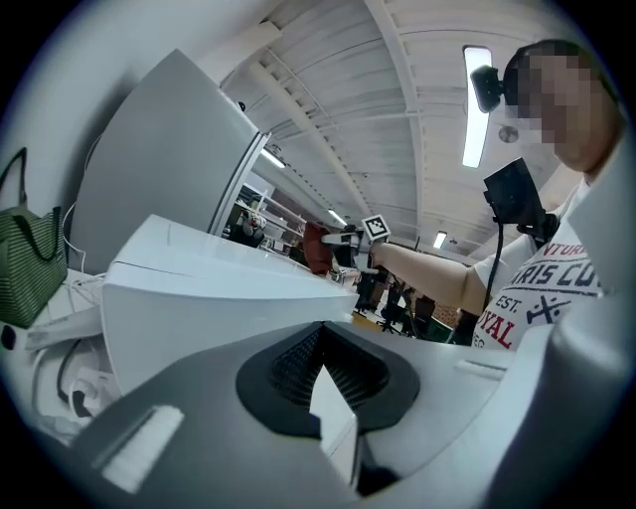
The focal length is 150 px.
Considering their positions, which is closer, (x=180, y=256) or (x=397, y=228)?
(x=180, y=256)

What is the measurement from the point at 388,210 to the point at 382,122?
8.197 ft

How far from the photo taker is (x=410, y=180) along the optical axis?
2327mm

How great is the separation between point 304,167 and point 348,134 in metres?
1.638

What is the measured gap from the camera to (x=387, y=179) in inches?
103.87

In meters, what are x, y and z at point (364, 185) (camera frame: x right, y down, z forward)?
(1.035, -1.515, 3.177)

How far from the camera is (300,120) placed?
179.2cm

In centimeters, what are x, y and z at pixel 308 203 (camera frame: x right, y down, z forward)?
(-31.8, -152.6, 457.4)

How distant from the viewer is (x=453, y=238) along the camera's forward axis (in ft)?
10.592

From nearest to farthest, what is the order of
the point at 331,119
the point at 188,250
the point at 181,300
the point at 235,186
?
1. the point at 181,300
2. the point at 188,250
3. the point at 235,186
4. the point at 331,119

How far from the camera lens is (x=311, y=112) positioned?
1.734 metres

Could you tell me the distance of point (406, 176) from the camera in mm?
2282

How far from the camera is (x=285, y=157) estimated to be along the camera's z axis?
3.182 meters

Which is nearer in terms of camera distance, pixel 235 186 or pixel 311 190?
pixel 235 186

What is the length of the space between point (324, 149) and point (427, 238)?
12.305 feet

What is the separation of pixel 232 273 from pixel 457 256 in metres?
5.465

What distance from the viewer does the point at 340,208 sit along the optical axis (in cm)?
447.9

